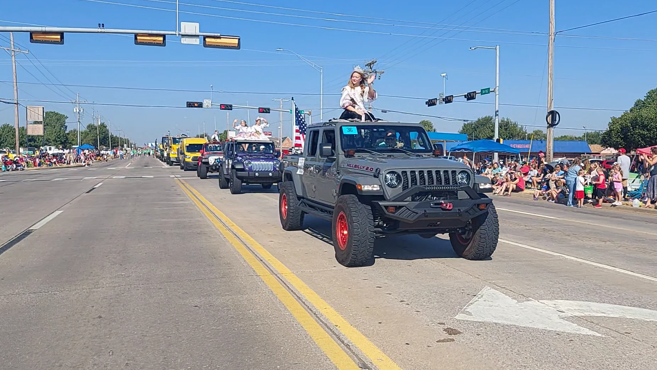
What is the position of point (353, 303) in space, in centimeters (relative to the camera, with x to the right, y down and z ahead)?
(26, 122, 585)

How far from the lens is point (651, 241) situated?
10252 millimetres

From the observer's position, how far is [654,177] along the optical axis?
16.1m

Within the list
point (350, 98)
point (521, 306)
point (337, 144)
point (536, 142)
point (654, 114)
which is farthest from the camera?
point (536, 142)

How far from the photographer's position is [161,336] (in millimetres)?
4921

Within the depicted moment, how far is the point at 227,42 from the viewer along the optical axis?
20.5 m

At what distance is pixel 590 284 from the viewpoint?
6651 millimetres

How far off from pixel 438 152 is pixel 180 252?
4.31 metres

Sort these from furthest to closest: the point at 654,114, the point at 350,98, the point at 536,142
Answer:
the point at 536,142 → the point at 654,114 → the point at 350,98

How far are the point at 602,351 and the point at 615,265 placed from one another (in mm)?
3814

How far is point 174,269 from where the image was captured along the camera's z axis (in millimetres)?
7598

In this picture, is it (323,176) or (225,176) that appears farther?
(225,176)

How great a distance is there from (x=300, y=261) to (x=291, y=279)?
1074 millimetres

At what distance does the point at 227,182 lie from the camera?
2241 cm

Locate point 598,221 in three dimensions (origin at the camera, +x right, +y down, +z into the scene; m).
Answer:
(6.44, 0.87, 13.49)

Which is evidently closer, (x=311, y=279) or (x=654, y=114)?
(x=311, y=279)

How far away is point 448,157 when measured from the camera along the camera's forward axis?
9.09m

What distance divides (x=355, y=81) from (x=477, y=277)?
4733 millimetres

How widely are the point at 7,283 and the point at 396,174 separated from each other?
16.3ft

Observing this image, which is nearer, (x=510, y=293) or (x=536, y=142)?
(x=510, y=293)

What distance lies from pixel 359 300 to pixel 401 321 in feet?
2.62

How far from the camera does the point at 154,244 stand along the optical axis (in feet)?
31.3

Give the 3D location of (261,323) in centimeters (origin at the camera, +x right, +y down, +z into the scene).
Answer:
(-61, 127, 520)
